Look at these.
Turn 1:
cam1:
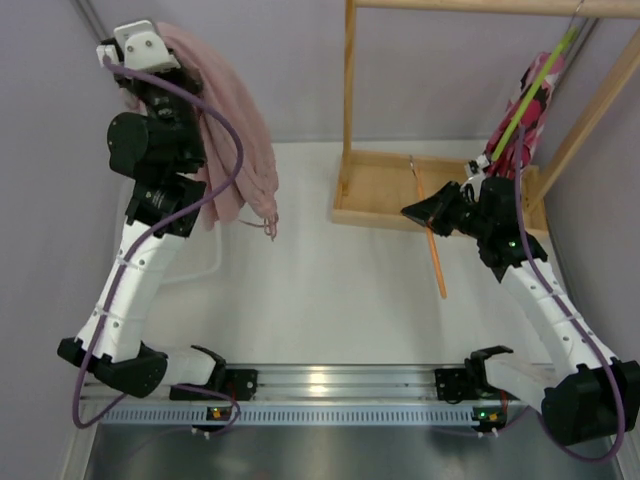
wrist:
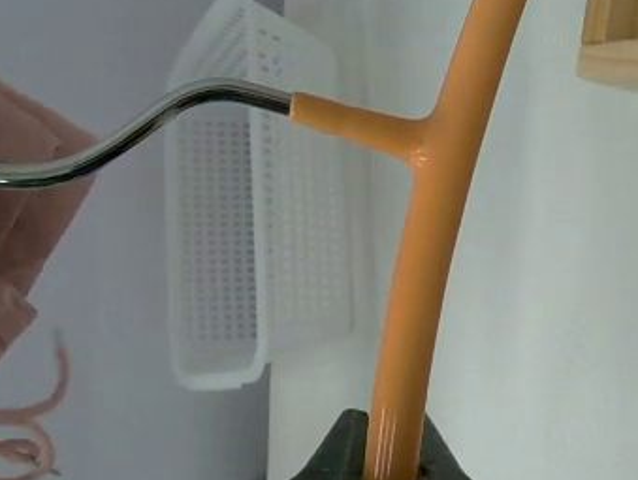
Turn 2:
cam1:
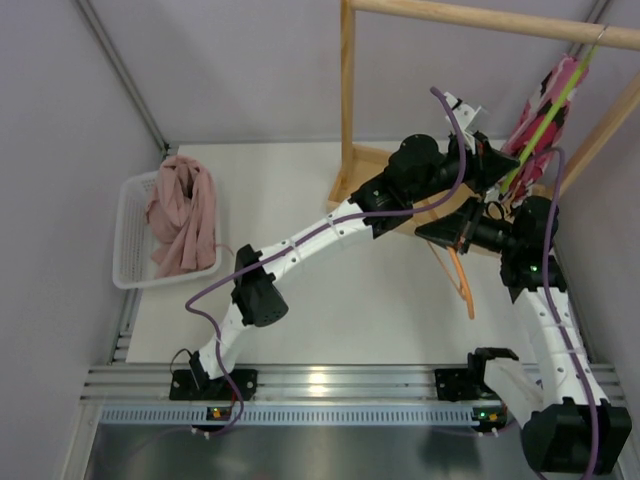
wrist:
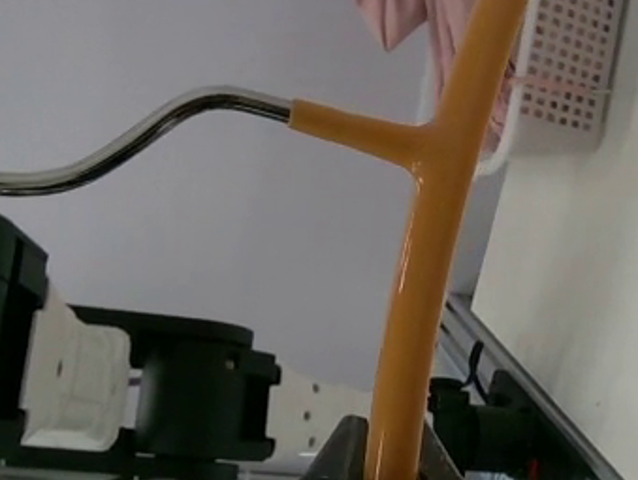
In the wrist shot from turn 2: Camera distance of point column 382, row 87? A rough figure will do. 35 inches
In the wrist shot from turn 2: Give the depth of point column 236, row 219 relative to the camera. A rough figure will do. 35 inches
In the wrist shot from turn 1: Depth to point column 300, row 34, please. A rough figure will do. 27 inches
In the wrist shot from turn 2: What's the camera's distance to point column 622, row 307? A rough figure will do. 22 inches
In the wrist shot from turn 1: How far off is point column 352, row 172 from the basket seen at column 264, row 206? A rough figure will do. 4 inches
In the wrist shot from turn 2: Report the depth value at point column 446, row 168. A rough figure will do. 4 inches
